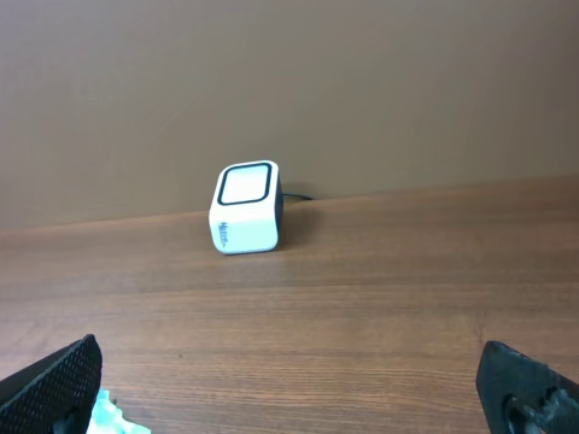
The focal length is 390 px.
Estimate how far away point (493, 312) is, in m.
0.343
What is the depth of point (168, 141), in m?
0.637
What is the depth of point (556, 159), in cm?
55.1
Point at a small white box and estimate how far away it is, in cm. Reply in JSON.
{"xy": [246, 209], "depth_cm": 50.2}
